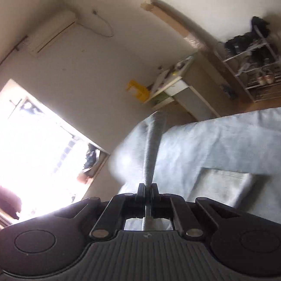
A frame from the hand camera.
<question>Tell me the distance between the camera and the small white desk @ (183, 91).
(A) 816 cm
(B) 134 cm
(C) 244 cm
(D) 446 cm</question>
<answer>B</answer>
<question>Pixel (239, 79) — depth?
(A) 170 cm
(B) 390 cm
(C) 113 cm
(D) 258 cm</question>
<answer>C</answer>
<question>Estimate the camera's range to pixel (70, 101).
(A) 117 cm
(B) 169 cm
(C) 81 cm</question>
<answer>B</answer>
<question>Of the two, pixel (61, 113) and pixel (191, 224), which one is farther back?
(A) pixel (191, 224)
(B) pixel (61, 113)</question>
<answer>B</answer>
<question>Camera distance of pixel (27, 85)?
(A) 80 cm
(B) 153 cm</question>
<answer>B</answer>
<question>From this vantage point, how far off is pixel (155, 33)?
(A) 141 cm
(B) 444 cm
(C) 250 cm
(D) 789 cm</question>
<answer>A</answer>
